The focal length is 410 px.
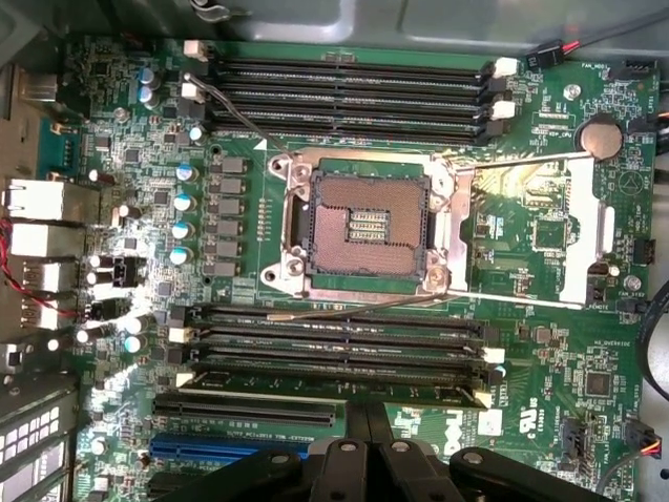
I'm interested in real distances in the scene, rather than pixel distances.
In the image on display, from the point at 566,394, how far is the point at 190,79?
24.1 cm

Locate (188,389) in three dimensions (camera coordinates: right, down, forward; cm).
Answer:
(-6.3, 6.0, 17.7)

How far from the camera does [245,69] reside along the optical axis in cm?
20.9

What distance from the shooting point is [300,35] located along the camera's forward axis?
8.28 inches

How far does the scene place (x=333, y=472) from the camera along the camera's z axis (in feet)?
0.297

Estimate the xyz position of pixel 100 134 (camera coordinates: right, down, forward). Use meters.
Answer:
(-0.122, -0.060, 0.213)

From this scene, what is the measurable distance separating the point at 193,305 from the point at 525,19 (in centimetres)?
20.2

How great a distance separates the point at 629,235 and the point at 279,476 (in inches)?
8.16

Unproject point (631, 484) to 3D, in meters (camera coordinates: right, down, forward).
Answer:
(0.149, 0.117, 0.204)

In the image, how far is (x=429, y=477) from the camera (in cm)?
8.8

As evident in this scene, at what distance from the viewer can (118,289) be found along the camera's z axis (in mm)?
211

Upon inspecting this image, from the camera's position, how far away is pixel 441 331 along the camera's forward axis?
206 millimetres

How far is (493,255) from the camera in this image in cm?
20.9

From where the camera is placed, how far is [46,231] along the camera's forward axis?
7.22 inches

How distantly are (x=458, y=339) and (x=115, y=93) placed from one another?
21.7cm

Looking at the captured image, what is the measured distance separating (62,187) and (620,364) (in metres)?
0.280

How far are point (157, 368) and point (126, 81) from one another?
0.150 metres

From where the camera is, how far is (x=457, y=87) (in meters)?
0.208
